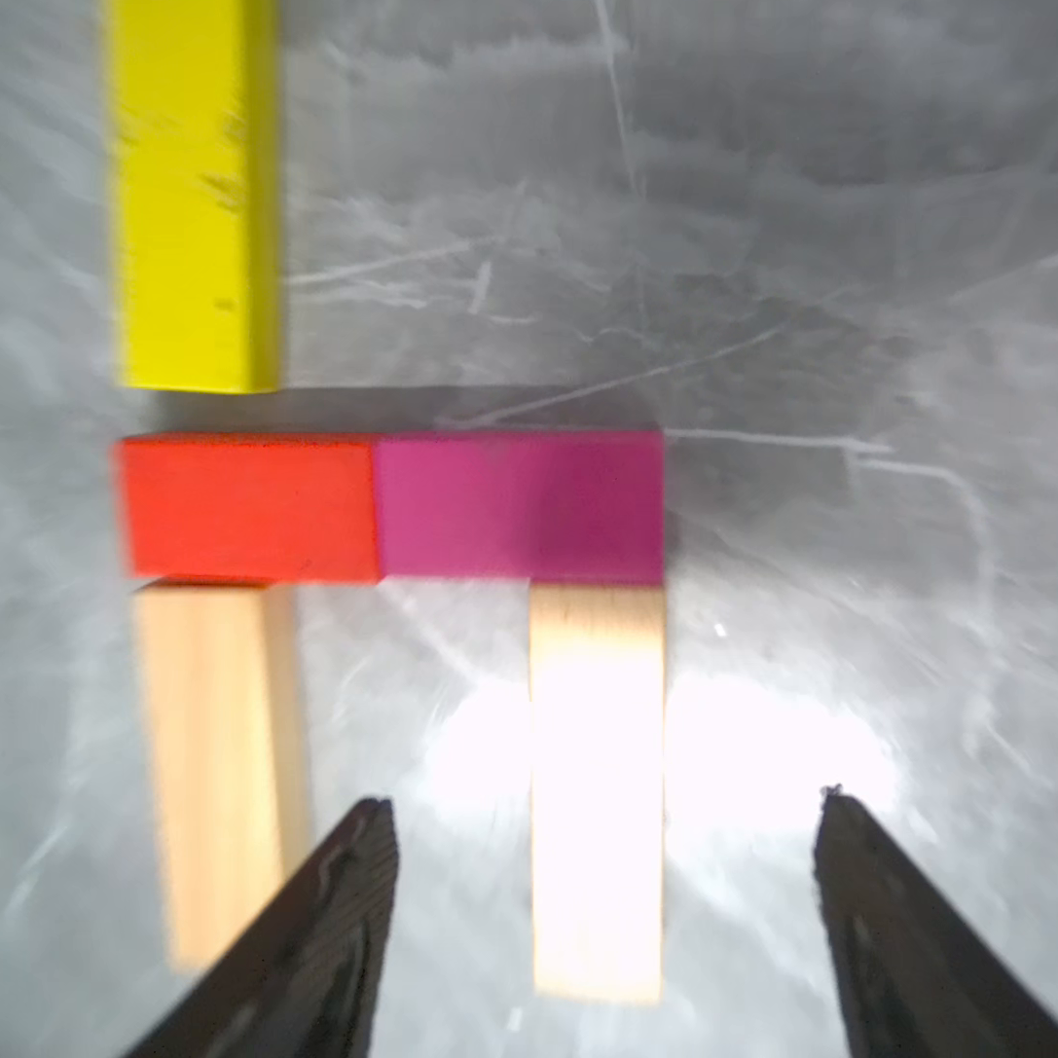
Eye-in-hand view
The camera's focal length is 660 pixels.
the plain wooden plank at <600, 628> end-to-end length: 9.2 cm.
the red block at <237, 506> width estimate: 3.0 cm.
the pink block at <541, 506> grasp width: 2.8 cm.
gripper opening for the plain wooden plank at <600, 628>: 2.9 cm.
